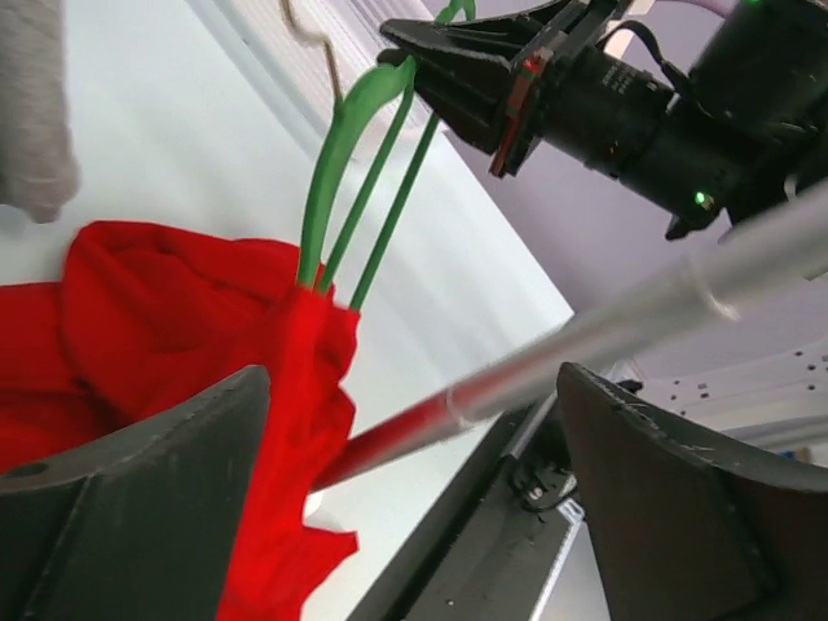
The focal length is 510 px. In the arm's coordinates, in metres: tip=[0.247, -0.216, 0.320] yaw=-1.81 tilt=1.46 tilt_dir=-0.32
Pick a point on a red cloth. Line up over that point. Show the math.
Red cloth: pixel (159, 311)
Where the gripper would land: (168, 523)
Error right in the image ≈ -0.051 m
Error up in the image ≈ 0.140 m
Image right, in the arm's axes = (cos(yaw), sin(yaw)) = (cos(-1.81), sin(-1.81)) = (-0.237, -0.972)
Image up, in the arm's axes = (-sin(yaw), cos(yaw)) = (0.972, -0.237)
Move = error right * image right + error up * image up = -0.051 * (-0.237, -0.972) + 0.140 * (0.972, -0.237) = (0.148, 0.016) m
New position = tip + move = (0.247, -0.216) + (0.148, 0.016) = (0.395, -0.200) m
Distance to move = sqrt(0.148^2 + 0.016^2) = 0.149 m
Already lined up (within 0.02 m)? 0.149 >= 0.02, so no
